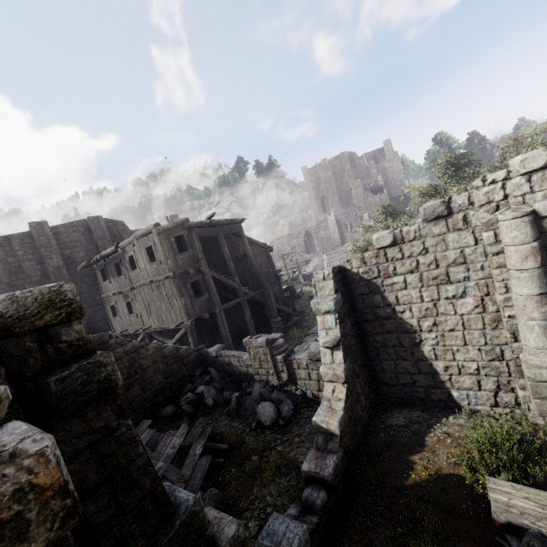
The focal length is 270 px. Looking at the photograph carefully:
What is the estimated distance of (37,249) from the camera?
77.2 ft

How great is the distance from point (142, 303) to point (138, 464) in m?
15.7

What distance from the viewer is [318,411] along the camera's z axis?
25.6ft

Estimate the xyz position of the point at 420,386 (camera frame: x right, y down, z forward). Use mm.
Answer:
(4818, 3701, 8938)

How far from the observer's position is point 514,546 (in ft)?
14.4

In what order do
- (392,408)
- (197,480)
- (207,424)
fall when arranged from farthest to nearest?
1. (207,424)
2. (392,408)
3. (197,480)

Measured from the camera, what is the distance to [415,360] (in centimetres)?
883

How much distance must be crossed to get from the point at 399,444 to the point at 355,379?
198cm

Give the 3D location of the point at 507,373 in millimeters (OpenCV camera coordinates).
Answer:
(6464, 2777, 7562)

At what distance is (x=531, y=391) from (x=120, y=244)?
66.5ft

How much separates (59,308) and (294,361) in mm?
9772

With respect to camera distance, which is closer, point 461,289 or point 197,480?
point 461,289

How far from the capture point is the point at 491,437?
6910mm

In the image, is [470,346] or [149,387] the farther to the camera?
[149,387]

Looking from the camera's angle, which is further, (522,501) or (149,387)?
(149,387)

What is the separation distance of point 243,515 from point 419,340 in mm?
6921

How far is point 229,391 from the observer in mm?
13055

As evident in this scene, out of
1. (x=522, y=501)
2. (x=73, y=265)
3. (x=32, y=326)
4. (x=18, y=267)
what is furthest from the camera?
(x=73, y=265)

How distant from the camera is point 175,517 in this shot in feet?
11.7

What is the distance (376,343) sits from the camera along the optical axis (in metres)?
9.41

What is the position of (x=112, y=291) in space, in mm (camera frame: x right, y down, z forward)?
(-11643, 1266, 19766)

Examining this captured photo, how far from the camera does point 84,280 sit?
1001 inches

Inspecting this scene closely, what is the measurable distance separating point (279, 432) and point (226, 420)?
8.62ft
